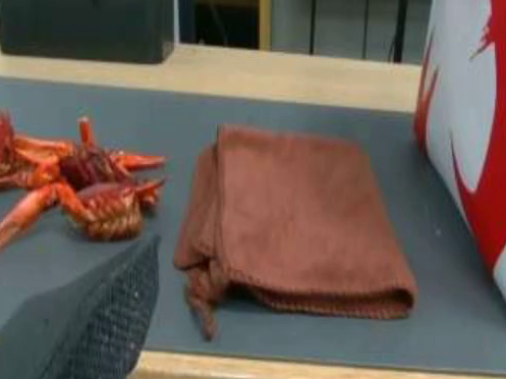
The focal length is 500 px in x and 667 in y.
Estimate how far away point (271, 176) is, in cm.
38.9
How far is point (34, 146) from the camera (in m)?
0.38
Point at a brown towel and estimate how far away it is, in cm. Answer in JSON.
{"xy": [285, 222], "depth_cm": 33.7}
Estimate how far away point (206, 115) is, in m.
0.54
